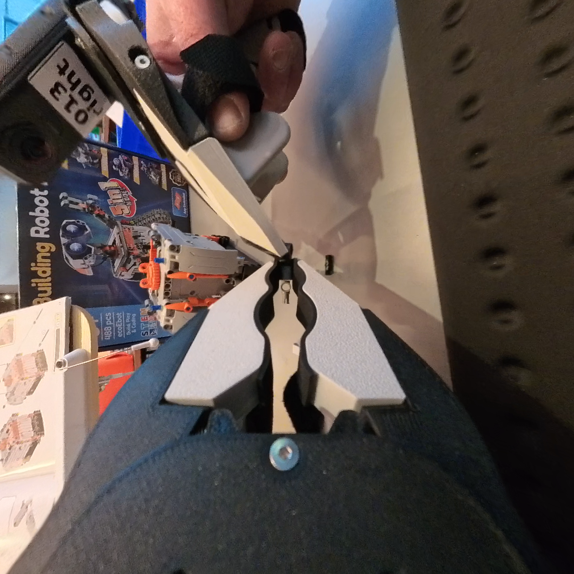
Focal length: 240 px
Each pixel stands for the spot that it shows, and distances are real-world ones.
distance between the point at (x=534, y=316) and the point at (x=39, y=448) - 16 inches
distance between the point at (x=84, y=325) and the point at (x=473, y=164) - 15 inches
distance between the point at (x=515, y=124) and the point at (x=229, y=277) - 9 inches
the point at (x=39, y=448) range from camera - 10 inches
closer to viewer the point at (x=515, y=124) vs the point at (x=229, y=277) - the point at (x=515, y=124)
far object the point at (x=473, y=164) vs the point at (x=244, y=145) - the point at (x=244, y=145)
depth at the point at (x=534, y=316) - 4 inches
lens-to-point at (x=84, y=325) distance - 11 inches
